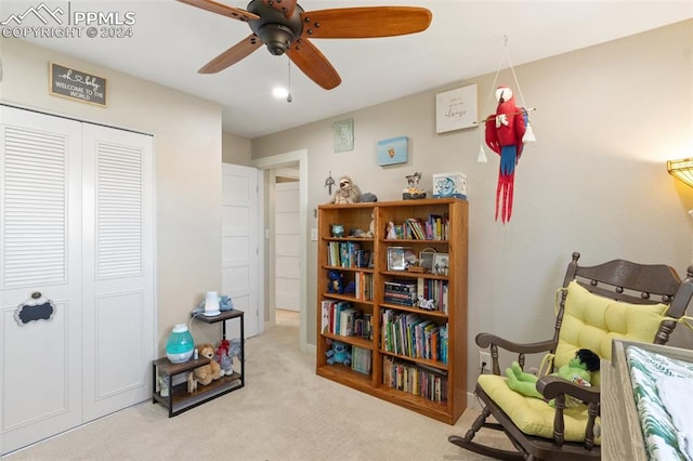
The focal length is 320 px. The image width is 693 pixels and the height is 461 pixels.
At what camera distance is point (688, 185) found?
5.51 feet

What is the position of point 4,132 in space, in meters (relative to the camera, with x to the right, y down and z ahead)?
(-1.99, -0.57, 1.85)

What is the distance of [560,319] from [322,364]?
196 cm

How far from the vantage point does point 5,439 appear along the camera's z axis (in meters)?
1.85

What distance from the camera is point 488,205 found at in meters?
2.33

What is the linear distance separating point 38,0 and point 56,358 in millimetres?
2060

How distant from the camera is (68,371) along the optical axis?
2.08m

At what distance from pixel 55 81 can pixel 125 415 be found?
2.30 metres

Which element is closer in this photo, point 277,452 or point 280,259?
point 277,452

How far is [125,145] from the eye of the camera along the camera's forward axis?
91.4 inches

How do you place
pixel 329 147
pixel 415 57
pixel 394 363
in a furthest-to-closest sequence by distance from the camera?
pixel 329 147
pixel 394 363
pixel 415 57

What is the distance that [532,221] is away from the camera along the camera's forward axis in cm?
216

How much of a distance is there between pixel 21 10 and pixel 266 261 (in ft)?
9.95

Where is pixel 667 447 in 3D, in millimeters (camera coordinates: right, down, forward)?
(438, 296, 433)

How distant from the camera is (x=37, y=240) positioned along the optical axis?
6.47ft

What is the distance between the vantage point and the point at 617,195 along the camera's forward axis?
6.22 ft

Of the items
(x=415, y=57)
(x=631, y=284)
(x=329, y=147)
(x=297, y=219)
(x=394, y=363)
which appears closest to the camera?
(x=631, y=284)

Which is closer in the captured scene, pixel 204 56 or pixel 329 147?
pixel 204 56

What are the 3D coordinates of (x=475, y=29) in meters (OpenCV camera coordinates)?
(0.74, -1.14, 1.80)

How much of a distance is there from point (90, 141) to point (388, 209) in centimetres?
221

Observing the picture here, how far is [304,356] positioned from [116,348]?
1.67 m

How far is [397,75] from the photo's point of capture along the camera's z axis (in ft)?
7.66

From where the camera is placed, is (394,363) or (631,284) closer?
(631,284)
